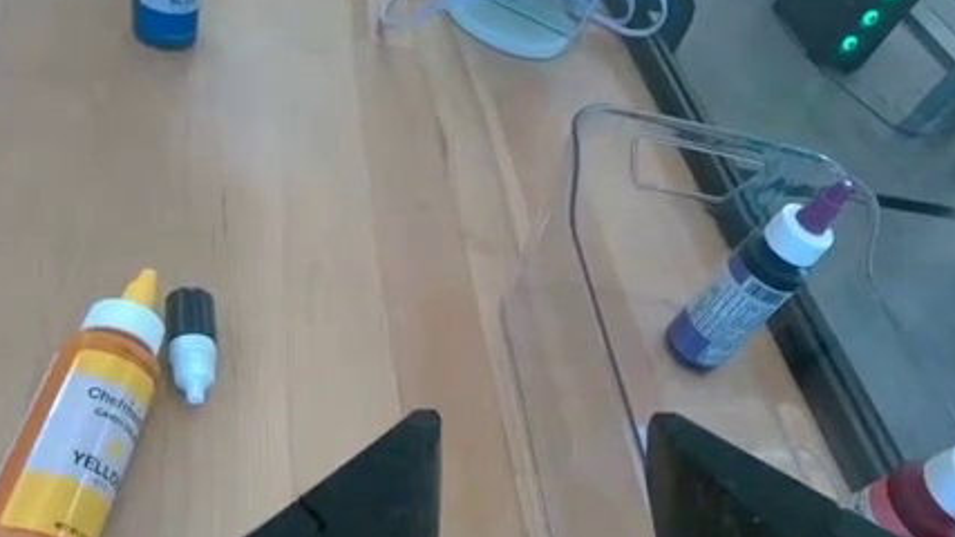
- If the image were mirrored left-to-right, which side would the purple bottle at (x=774, y=258) be on relative to the orange bottle at (x=34, y=533), left or right? Return JSON.
- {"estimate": "left"}
- To back off from the purple bottle at (x=774, y=258), should the gripper head left or right in the camera's view? Return JSON.
- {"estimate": "left"}
- If an editor dragged the two together until they overlapped, respecting occlusion by depth, which of the purple bottle at (x=774, y=258) or the orange bottle at (x=34, y=533) would get covered? Return JSON.
- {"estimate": "the purple bottle"}
- With equal real widths, which would appear narrower in the image: the purple bottle at (x=774, y=258) or the orange bottle at (x=34, y=533)? Return JSON.
- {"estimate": "the purple bottle"}
- To place a caption next to the orange bottle at (x=34, y=533) outside the gap between the orange bottle at (x=34, y=533) and the gripper, should it sit to the right or left of the orange bottle at (x=34, y=533)? Return JSON.
- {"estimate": "left"}
